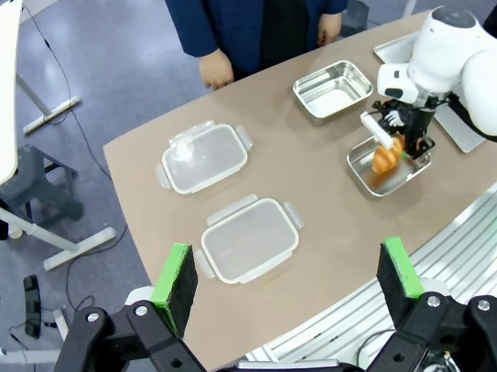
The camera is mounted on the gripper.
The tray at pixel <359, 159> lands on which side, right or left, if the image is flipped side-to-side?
Left

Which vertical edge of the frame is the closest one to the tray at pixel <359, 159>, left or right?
Right

